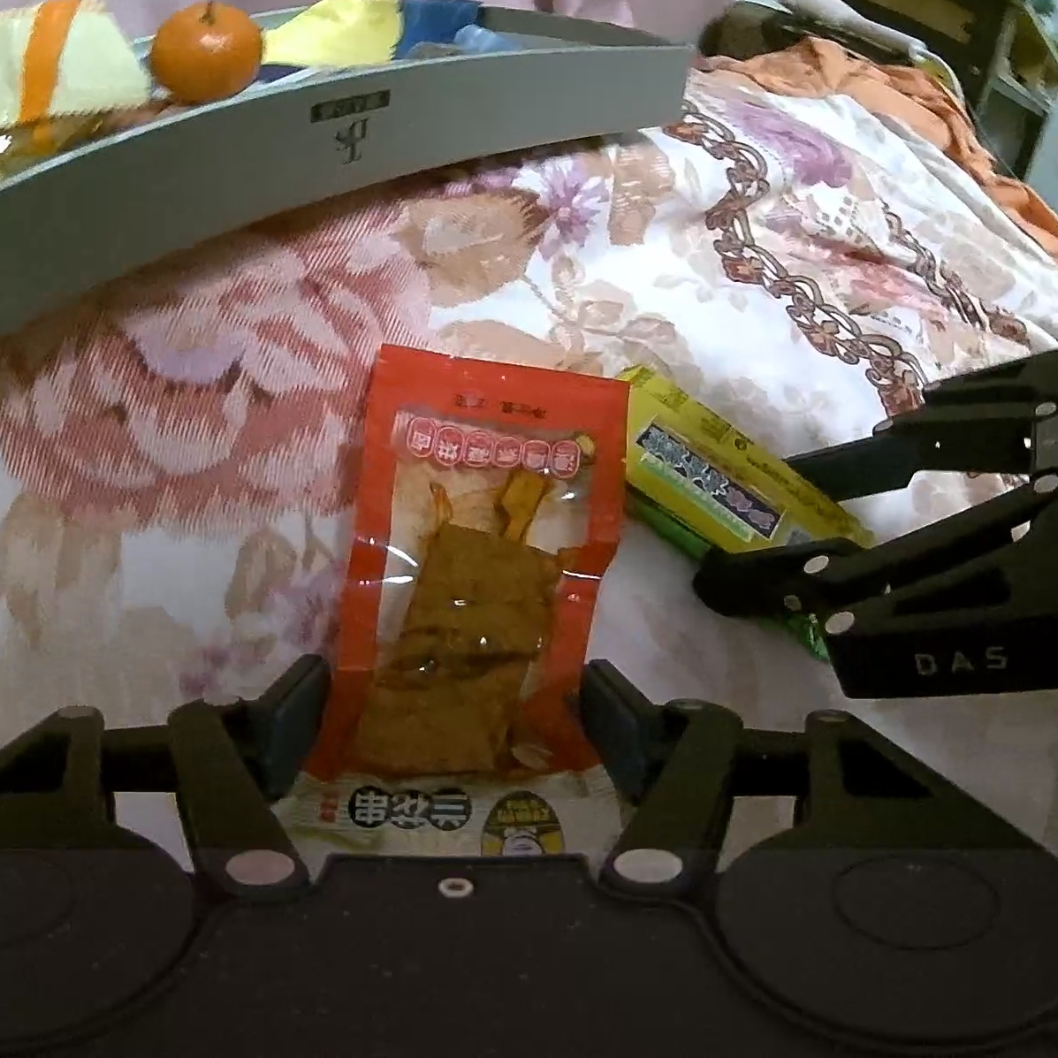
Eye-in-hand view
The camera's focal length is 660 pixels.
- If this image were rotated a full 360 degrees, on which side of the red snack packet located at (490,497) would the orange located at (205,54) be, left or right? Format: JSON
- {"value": "left"}
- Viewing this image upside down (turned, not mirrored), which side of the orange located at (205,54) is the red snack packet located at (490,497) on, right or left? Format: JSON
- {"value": "left"}
